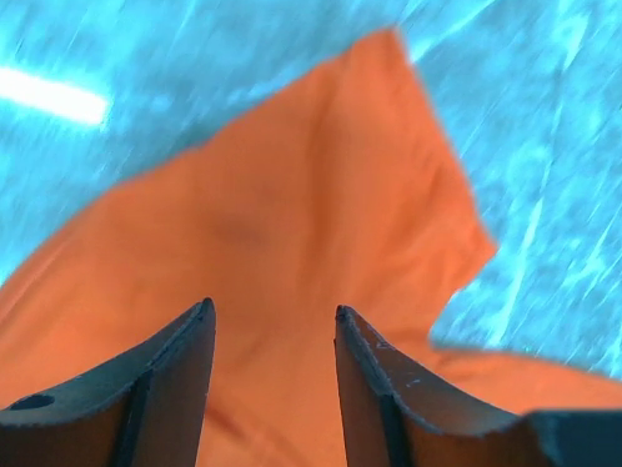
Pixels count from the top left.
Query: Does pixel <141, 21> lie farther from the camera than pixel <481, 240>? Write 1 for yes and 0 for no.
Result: 0
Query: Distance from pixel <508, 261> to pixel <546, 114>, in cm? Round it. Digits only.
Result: 9
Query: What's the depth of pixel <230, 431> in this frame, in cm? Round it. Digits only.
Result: 28
